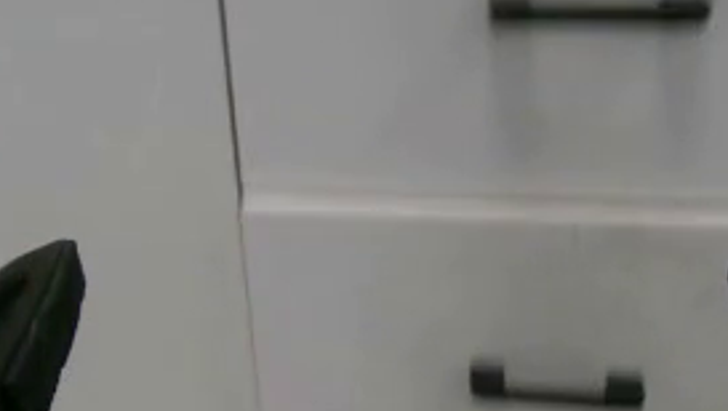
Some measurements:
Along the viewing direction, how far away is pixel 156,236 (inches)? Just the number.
20.5
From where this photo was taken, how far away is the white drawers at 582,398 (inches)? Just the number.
19.7
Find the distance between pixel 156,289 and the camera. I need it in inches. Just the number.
21.1
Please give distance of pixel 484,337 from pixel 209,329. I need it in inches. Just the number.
6.7
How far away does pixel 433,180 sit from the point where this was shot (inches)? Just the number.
19.2
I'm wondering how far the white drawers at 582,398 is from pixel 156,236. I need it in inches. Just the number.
10.6
